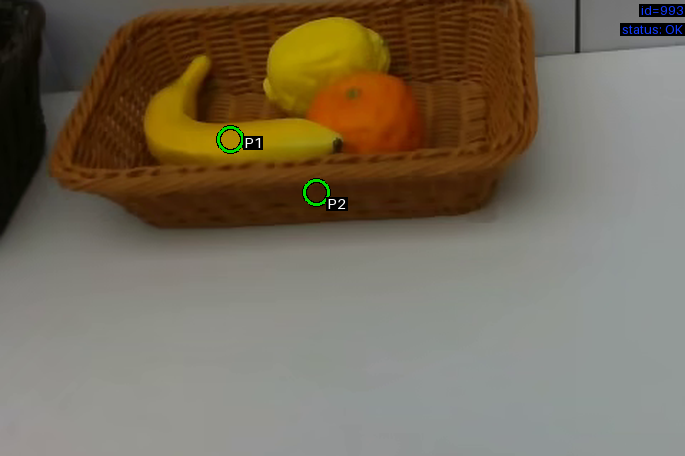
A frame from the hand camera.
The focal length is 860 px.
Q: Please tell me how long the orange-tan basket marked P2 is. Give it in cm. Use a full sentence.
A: The physical length of the orange-tan basket marked P2 comes to roughly 29.9 centimetres.
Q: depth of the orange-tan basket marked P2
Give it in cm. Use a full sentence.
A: The image puts the orange-tan basket marked P2 at a depth of 52.9 centimetres.
